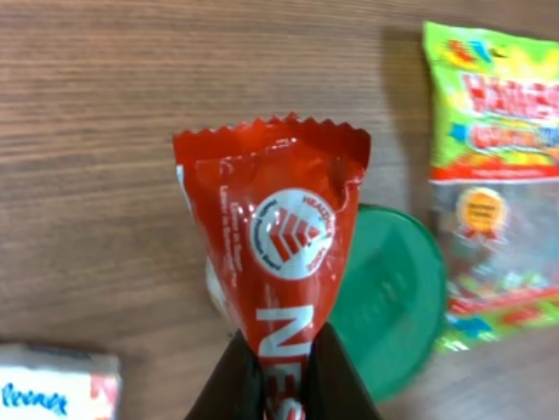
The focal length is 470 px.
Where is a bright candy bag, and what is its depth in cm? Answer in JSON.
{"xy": [512, 158], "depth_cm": 26.4}
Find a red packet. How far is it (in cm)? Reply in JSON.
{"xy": [270, 225], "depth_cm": 8.8}
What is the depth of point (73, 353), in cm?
18.5
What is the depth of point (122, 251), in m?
0.200
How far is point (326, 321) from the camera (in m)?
0.092
